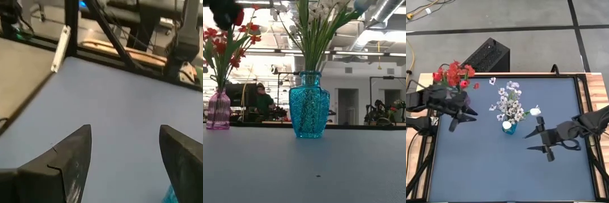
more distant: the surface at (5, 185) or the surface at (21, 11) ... The surface at (21, 11)
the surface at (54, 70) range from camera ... 22.9 inches
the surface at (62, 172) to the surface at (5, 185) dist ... 1.2 inches
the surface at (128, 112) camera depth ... 19.2 inches
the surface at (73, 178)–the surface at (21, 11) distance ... 29.1 inches
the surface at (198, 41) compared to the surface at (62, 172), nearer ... The surface at (62, 172)
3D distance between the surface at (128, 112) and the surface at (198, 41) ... 11.5 inches
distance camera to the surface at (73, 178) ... 3.1 inches
